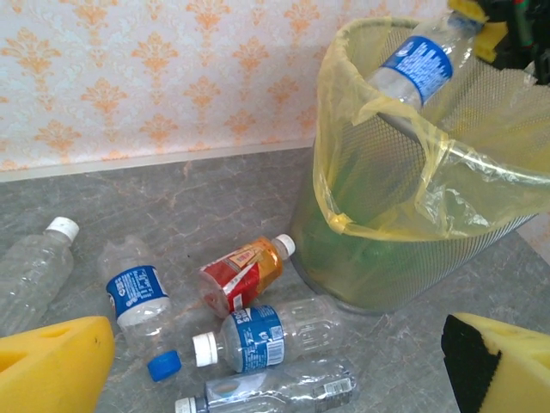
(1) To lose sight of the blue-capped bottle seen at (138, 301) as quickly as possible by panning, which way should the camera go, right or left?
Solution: right
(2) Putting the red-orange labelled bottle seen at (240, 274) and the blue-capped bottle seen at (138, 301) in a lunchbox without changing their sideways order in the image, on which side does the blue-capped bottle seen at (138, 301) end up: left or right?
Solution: left
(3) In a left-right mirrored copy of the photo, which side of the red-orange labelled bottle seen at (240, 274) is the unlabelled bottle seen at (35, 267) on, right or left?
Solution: right
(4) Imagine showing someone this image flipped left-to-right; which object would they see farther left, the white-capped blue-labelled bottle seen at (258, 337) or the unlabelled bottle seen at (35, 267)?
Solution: the white-capped blue-labelled bottle
